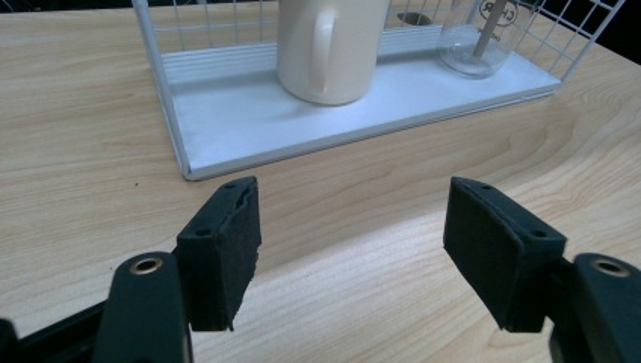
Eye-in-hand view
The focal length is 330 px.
Q: How far is pixel (570, 312) from where the picture was taken (meters)? Digits only.
A: 0.062
Q: Which of pixel (32, 139) and pixel (519, 168) is at the front, depth-wise?
A: pixel (32, 139)
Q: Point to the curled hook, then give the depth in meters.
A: Curled hook not found
Q: Which one is closer up, pixel (625, 82) or the cream mug?
A: cream mug
